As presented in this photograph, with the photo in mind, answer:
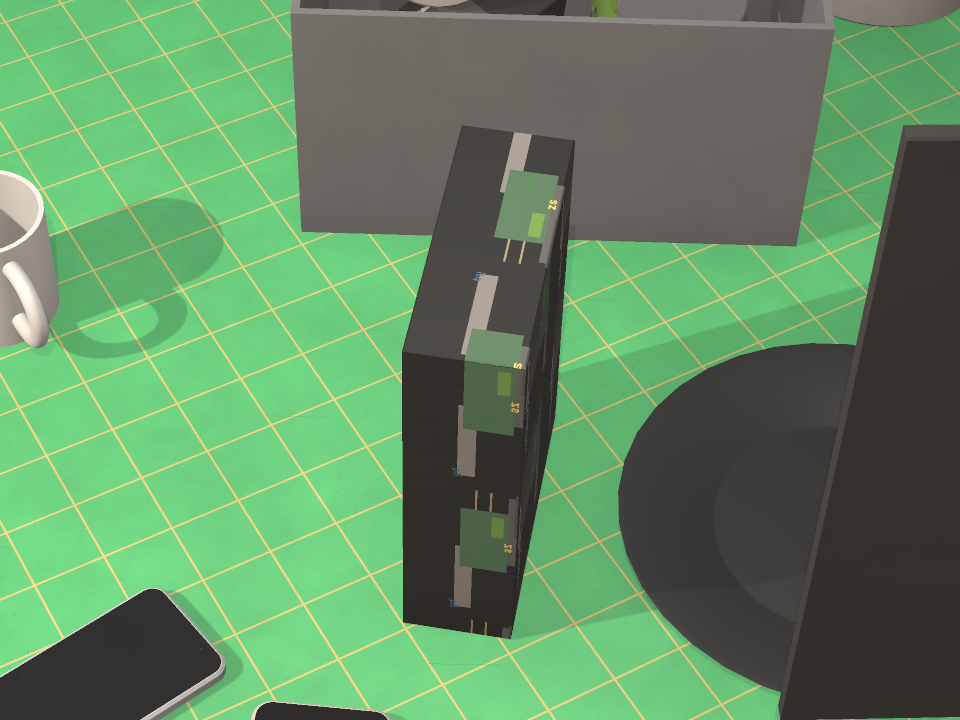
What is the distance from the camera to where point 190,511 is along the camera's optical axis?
1.244 m

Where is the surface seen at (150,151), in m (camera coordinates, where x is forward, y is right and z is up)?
(1.432, -0.206, 0.130)

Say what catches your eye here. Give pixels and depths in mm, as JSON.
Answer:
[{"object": "mug", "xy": [25, 265], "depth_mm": 1285}]

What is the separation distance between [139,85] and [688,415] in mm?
439

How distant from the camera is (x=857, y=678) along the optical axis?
1.015 metres

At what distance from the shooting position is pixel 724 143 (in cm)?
132.7

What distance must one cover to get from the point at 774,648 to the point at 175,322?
402 mm

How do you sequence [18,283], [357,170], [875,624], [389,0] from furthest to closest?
1. [389,0]
2. [357,170]
3. [18,283]
4. [875,624]

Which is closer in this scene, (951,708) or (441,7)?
(951,708)

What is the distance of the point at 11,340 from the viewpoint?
1318 mm

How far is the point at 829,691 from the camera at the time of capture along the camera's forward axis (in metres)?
1.022

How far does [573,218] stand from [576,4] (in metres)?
0.195

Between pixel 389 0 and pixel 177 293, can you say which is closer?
pixel 177 293

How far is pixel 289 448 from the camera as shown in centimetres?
127.5

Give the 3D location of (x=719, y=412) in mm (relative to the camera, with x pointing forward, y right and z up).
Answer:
(1284, 134, -29)

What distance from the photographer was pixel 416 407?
3.499ft

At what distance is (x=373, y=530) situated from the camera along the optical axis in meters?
1.238

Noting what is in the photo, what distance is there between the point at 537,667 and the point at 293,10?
38.4 cm
